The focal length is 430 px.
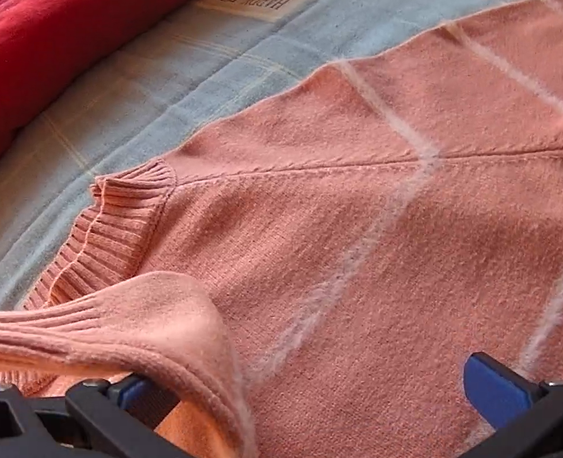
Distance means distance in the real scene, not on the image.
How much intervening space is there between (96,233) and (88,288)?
3.3 cm

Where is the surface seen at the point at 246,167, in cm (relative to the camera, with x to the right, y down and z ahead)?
(-2.0, -3.6, 24.8)

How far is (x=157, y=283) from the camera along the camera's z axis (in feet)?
0.640

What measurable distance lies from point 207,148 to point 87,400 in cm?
21.1

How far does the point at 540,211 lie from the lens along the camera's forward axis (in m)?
0.181

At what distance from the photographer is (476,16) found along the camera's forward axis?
293 mm

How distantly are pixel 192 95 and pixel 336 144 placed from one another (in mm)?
145

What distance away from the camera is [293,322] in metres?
0.188

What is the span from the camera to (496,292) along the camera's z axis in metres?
0.172

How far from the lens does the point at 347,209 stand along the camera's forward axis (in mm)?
210

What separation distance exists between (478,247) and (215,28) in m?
0.332

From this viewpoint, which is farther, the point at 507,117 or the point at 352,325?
the point at 507,117

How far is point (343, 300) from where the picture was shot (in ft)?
0.620

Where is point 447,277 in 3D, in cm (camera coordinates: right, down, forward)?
(7.4, 2.1, 18.1)

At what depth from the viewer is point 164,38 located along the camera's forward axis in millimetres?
408

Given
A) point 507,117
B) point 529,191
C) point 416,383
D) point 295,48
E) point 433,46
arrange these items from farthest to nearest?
point 295,48
point 433,46
point 507,117
point 529,191
point 416,383

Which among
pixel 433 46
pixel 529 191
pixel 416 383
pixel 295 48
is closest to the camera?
pixel 416 383

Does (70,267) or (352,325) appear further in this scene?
(70,267)

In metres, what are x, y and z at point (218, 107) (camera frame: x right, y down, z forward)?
(-0.048, -0.091, 0.311)

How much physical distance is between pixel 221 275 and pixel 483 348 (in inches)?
5.02

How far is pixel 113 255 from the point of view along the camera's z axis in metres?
0.231

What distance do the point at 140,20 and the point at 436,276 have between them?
40.7 cm

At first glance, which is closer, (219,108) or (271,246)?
(271,246)
